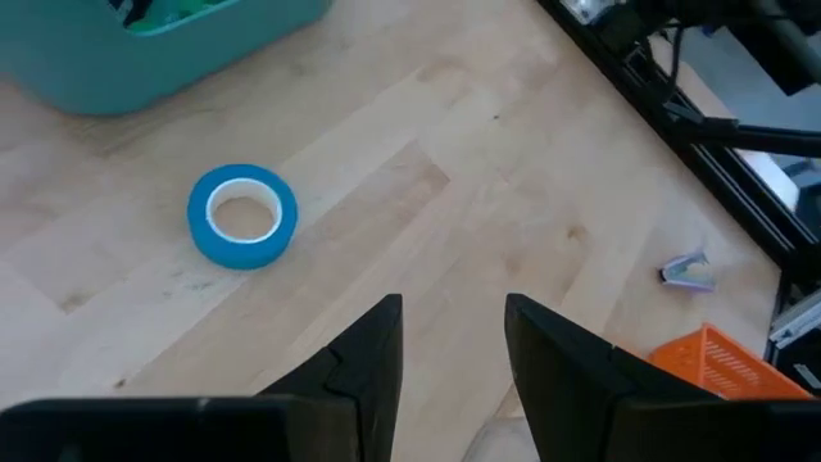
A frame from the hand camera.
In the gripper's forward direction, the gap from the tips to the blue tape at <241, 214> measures 162 mm.
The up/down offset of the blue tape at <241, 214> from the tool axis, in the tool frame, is 24 mm down.
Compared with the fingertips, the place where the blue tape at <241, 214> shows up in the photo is higher.
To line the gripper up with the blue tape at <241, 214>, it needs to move 123 mm to the left.
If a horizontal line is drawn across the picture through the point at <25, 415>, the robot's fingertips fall above it.
